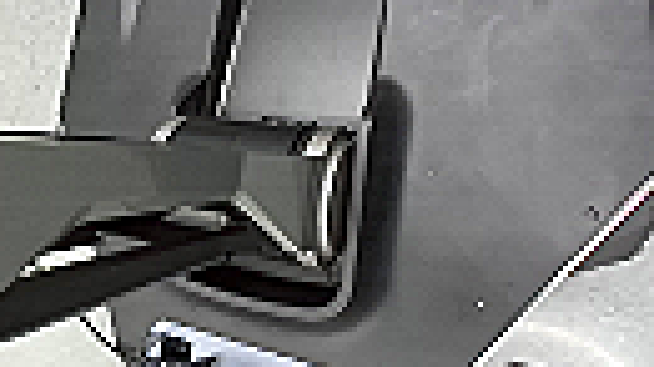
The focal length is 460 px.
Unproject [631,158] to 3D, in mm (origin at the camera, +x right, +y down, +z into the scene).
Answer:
(230, -19, 358)

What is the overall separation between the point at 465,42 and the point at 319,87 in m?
0.153

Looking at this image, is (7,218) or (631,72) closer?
(7,218)

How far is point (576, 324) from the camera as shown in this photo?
650 millimetres

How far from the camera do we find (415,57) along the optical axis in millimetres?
409

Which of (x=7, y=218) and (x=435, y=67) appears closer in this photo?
(x=7, y=218)

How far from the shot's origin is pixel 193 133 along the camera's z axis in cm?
38.5

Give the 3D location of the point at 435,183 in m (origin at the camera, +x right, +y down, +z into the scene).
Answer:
(0.091, 0.000, 0.391)

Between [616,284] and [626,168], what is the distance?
342mm

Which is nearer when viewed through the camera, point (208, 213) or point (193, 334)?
point (208, 213)

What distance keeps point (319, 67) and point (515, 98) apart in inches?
7.87

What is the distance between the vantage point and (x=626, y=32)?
0.365 meters

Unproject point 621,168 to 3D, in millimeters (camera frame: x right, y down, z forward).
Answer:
(223, -12, 359)

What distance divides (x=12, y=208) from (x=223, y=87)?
0.396 meters

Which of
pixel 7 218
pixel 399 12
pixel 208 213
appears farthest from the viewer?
pixel 399 12

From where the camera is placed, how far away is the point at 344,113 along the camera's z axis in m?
0.462

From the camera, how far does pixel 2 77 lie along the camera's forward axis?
1.011m

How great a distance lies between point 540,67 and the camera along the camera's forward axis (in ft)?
1.251

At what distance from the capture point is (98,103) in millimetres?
549

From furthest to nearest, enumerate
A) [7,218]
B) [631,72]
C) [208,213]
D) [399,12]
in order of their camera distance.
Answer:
[399,12], [631,72], [208,213], [7,218]

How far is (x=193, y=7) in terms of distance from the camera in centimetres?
51.2

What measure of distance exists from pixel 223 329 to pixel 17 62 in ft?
2.988

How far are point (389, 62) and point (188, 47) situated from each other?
23.9 cm
